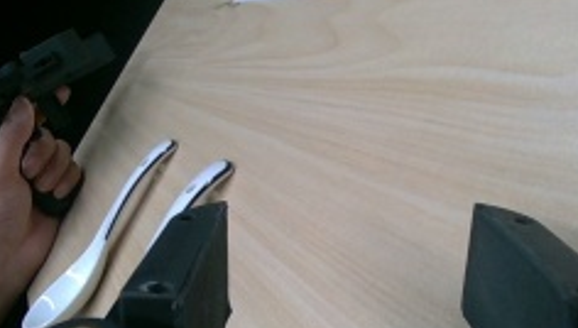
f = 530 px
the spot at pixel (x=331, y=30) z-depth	24 cm
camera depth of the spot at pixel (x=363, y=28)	22 cm
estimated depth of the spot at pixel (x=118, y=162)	39 cm
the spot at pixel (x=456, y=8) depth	18 cm
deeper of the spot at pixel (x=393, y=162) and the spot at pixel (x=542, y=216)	the spot at pixel (x=393, y=162)
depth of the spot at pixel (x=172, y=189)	29 cm
